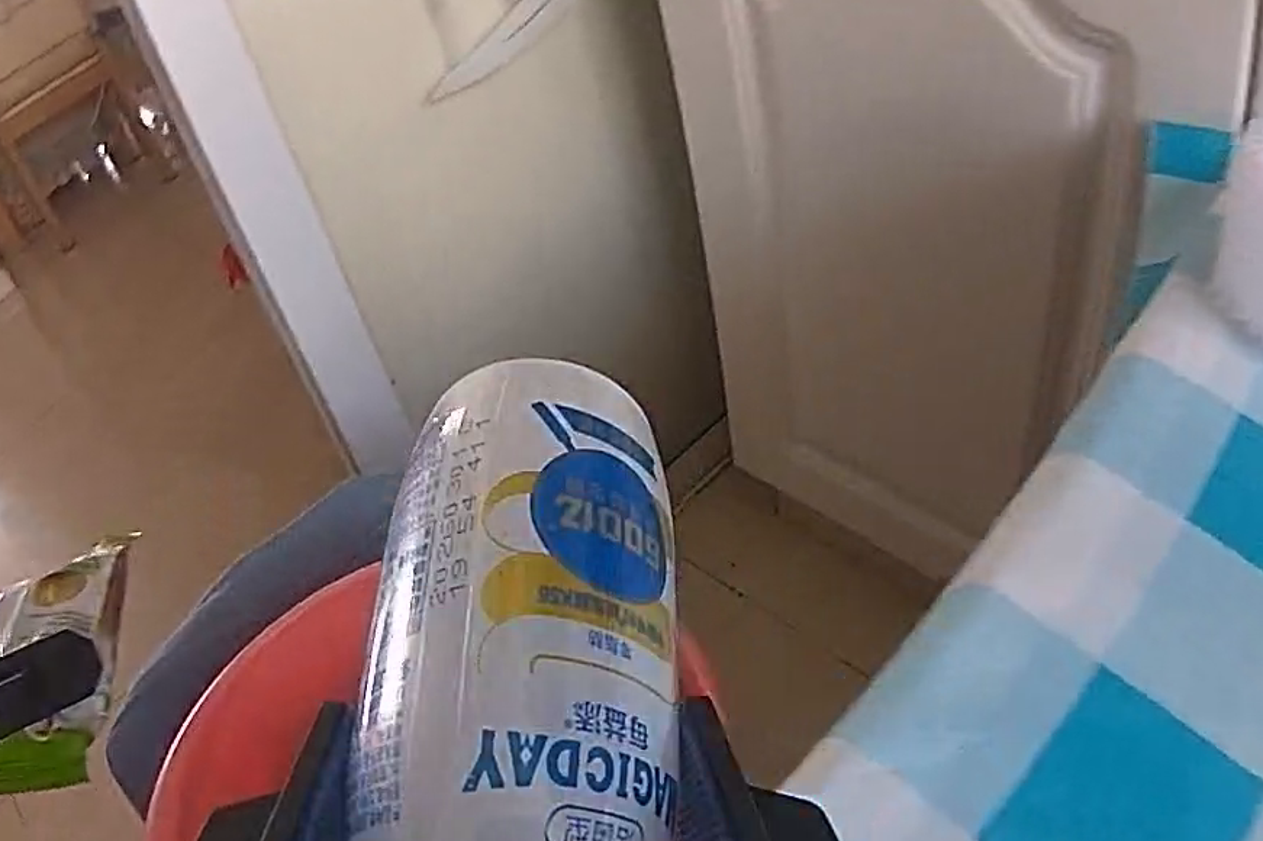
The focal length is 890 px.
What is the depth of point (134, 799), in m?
0.409
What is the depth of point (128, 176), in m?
2.410
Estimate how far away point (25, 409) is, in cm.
165.3
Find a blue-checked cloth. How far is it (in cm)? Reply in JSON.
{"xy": [1185, 703], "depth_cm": 16.5}
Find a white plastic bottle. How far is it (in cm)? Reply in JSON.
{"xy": [516, 696], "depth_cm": 10.0}
